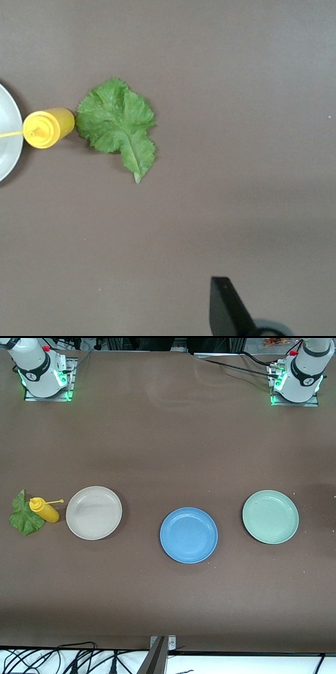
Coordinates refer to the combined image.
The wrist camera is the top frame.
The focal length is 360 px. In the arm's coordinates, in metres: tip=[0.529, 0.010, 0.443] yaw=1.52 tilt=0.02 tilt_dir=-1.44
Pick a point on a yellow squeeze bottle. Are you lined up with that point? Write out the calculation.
Yellow squeeze bottle: at (47, 129)
Spot straight below the gripper: (126, 158)
Gap right in the image: about -0.094 m
Gap up in the image: about 0.055 m
Image right, in the arm's axes = (cos(yaw), sin(yaw)) = (cos(1.52), sin(1.52)) = (0.051, 0.999)
Image up, in the arm's axes = (-sin(yaw), cos(yaw)) = (-0.999, 0.051)
Move = gap right * image right + gap up * image up = -0.094 * (0.051, 0.999) + 0.055 * (-0.999, 0.051) = (-0.060, -0.091) m
New position = tip + move = (0.529, 0.010) + (-0.060, -0.091) = (0.469, -0.081) m
Length of the move = sqrt((-0.060)^2 + (-0.091)^2) = 0.109 m
Lined up (within 0.02 m)? 0.109 >= 0.02, so no
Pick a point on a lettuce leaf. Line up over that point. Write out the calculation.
Lettuce leaf: at (120, 125)
Spot straight below the gripper: (126, 158)
Gap right in the image: about -0.010 m
Gap up in the image: about 0.054 m
Image right, in the arm's axes = (cos(yaw), sin(yaw)) = (cos(1.52), sin(1.52)) = (0.051, 0.999)
Image up, in the arm's axes = (-sin(yaw), cos(yaw)) = (-0.999, 0.051)
Move = gap right * image right + gap up * image up = -0.010 * (0.051, 0.999) + 0.054 * (-0.999, 0.051) = (-0.054, -0.007) m
New position = tip + move = (0.529, 0.010) + (-0.054, -0.007) = (0.475, 0.003) m
Length of the move = sqrt((-0.054)^2 + (-0.007)^2) = 0.054 m
Lined up to begin with (within 0.02 m)? 0.054 >= 0.02, so no
